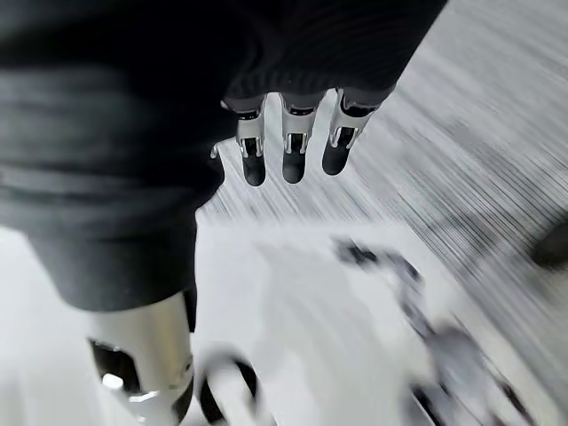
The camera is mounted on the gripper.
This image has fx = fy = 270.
### depth of the surface at column 479, row 295
19.0 inches from the camera.

### How far would I have to move to get from the surface at column 479, row 295 to the surface at column 544, row 345 in a straight line?
About 4.5 inches.

### Work out how far the surface at column 389, row 307 is from the camera's viewpoint.
It's 12.5 inches away.

### Depth of the surface at column 260, row 99 from the viewer?
Roughly 4.5 inches from the viewpoint.

### Report the depth value at the surface at column 332, row 233.
The camera is 14.2 inches from the surface at column 332, row 233.

### Could you estimate how far the surface at column 183, row 324 is from the camera?
2.8 inches from the camera.

### At what distance from the camera does the surface at column 385, row 188 appear?
Close to 23.4 inches.

